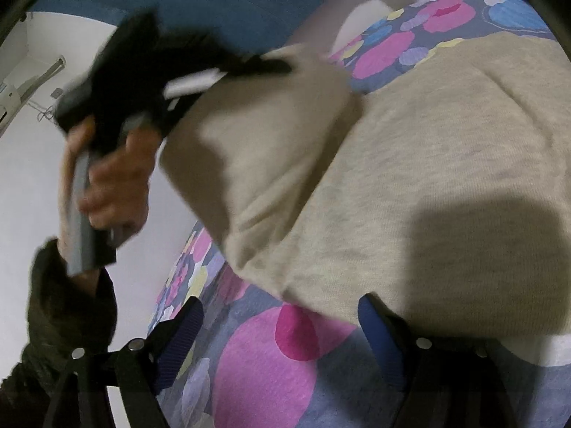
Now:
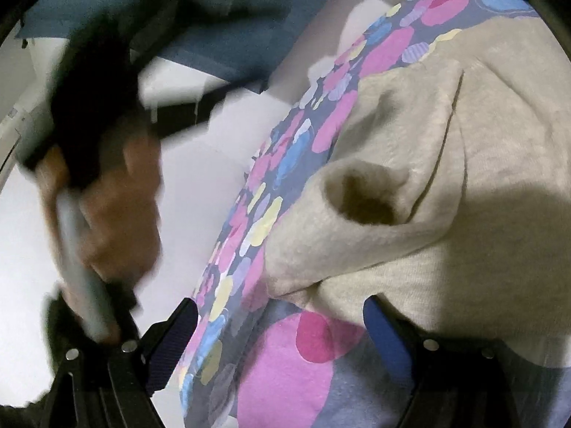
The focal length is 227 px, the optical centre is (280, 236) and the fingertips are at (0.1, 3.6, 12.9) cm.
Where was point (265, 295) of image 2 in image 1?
[242, 287]
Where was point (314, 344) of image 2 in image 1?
[295, 341]
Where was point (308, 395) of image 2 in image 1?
[292, 395]
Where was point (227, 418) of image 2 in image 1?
[202, 416]
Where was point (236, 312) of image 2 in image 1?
[210, 304]
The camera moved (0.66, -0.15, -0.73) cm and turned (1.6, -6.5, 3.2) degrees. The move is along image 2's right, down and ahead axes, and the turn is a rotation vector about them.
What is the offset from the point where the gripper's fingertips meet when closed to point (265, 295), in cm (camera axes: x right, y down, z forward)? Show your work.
Same point in image 1: (242, 287)
Lens distortion: small
With the camera's turn undone = (242, 287) rotated by (-1.6, 6.5, -3.2) degrees = (271, 294)
Parallax in x = 271 − 265 = 6 px, too small to triangulate
Estimated depth ≈ 25.4 cm
Right of the camera ≈ -1.7 cm
Down from the camera ≈ 6.8 cm
From the fingertips = (right, down, depth) − fingertips = (-1.7, 6.8, 25.4) − (0.1, 3.6, 12.9) = (-1.8, 3.2, 12.5) cm
Between the fingers? no
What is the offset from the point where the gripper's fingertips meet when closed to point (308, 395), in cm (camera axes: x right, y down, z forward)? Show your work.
Same point in image 1: (292, 395)
Lens distortion: too large to triangulate
Estimated depth ≈ 11.7 cm
Right of the camera ≈ 1.8 cm
Down from the camera ≈ 10.1 cm
From the fingertips = (right, down, depth) − fingertips = (1.8, 10.1, 11.7) − (0.1, 3.6, 12.9) = (1.7, 6.5, -1.2) cm
Between the fingers? no
